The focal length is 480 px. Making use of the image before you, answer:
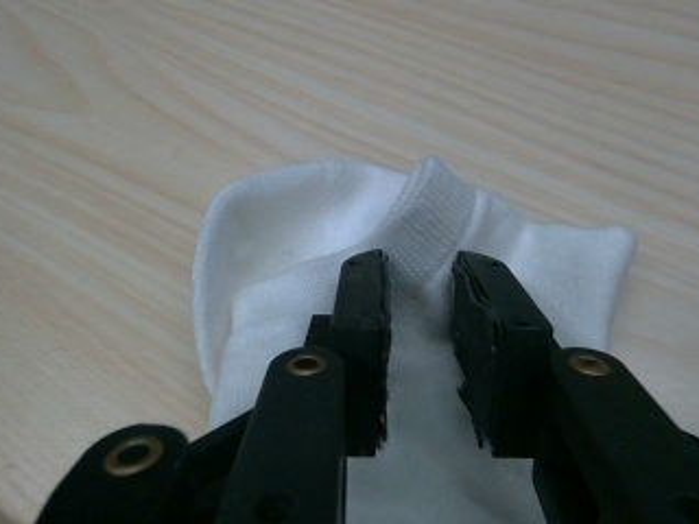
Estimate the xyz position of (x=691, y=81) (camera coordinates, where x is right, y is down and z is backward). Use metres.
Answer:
(0.108, -0.057, -0.142)

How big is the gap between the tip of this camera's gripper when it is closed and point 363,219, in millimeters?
21

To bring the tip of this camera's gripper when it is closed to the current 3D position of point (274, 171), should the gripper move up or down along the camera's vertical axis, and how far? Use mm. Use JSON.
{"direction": "up", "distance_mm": 29}

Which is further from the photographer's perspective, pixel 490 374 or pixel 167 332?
pixel 167 332

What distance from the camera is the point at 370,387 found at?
0.074 m

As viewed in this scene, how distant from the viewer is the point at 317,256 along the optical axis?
4.36 inches

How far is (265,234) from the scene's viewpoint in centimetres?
11.7

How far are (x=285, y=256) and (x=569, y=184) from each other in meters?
0.081

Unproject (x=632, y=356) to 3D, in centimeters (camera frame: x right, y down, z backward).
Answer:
(6.6, 2.2, -10.7)

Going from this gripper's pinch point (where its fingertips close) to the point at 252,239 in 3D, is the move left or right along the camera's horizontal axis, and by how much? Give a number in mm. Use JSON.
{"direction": "left", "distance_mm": 39}

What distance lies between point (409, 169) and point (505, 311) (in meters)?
0.068

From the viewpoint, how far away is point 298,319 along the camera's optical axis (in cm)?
9.9

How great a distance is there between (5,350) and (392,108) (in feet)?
0.413

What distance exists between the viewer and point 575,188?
0.129 meters

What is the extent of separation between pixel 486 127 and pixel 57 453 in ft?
0.462

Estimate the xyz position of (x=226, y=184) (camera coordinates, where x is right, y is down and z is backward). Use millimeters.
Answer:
(-36, -23, -142)

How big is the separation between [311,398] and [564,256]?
6.6cm

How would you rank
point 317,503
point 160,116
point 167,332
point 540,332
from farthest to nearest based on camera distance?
point 160,116 > point 167,332 > point 540,332 > point 317,503

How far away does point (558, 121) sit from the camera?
140 mm

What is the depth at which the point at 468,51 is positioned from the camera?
15.7 centimetres

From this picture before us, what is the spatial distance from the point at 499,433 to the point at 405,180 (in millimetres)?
64

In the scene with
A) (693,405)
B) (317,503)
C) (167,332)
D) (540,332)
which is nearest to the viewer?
(317,503)

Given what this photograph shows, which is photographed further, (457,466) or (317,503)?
(457,466)

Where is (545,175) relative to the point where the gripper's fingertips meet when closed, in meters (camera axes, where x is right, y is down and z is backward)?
(0.040, -0.031, -0.020)

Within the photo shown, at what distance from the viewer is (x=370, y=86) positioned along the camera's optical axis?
0.507ft

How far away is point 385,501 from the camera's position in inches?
3.32

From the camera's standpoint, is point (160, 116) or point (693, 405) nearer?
point (693, 405)
